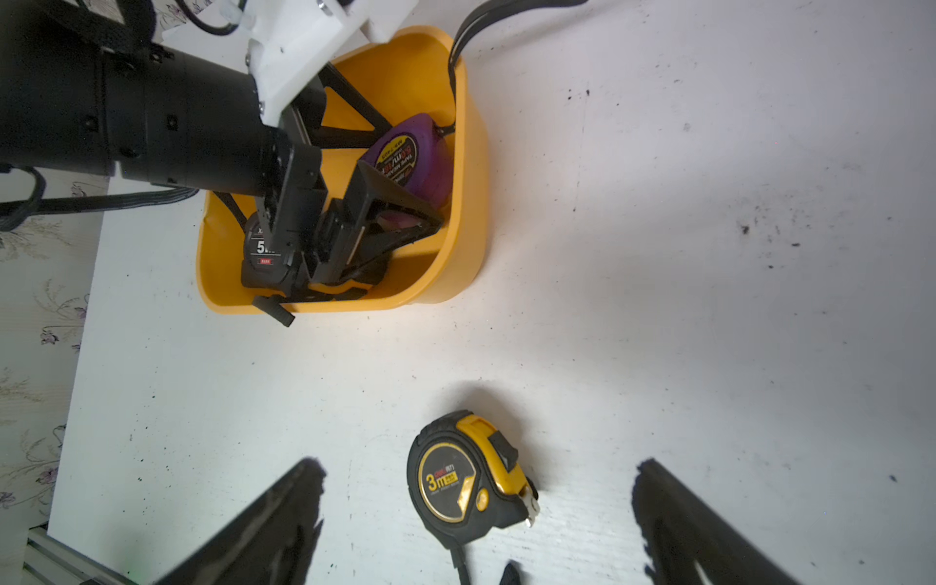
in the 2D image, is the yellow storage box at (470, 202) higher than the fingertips Yep
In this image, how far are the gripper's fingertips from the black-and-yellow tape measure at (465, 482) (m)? 0.093 m
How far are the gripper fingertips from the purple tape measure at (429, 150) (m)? 0.186 m
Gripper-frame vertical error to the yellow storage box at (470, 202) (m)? Up: 0.048 m
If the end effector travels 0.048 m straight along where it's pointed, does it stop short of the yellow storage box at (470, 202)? Yep
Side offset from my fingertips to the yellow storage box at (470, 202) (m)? Left: 0.002 m
